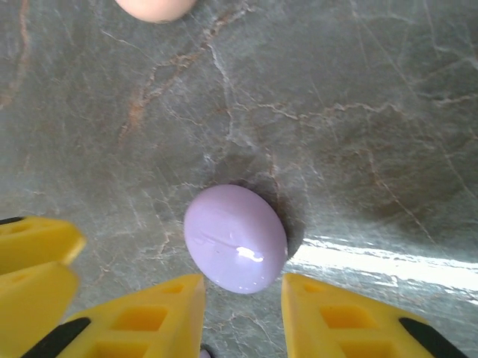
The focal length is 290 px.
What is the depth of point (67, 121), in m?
0.198
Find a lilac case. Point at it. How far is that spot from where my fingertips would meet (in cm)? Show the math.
Where the fingertips would meet: pixel (243, 286), depth ≈ 9.3 cm
Lilac case: pixel (235, 237), depth ≈ 11.3 cm
Forward = object depth − fingertip depth = 11.3 − 9.3 = 2.0 cm
Right of the fingertips ≈ -0.3 cm
Down from the fingertips ≈ -1.2 cm
Straight-line distance = √(forward² + right² + down²) = √(2.0² + (-0.3)² + (-1.2)²) = 2.4 cm
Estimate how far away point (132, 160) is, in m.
0.170
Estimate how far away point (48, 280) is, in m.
0.114
